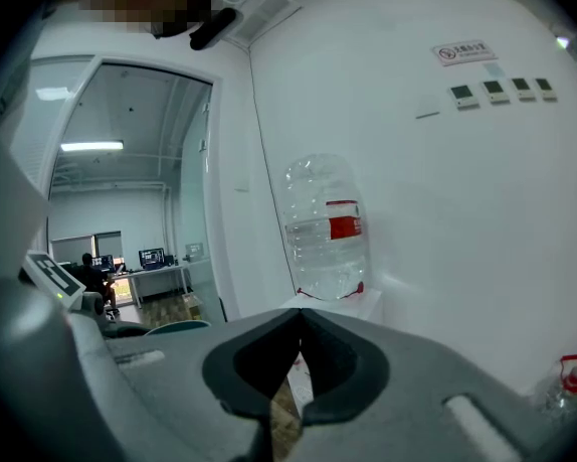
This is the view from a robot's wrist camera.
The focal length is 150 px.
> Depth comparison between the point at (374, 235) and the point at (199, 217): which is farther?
the point at (199, 217)
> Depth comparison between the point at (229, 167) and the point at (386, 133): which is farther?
the point at (229, 167)
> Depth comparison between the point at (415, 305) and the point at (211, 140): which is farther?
the point at (211, 140)
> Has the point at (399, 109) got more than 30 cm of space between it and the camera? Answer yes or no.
yes
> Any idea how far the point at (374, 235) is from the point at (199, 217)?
roughly 103.2 cm
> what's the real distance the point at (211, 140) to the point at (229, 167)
roughly 22.8 cm
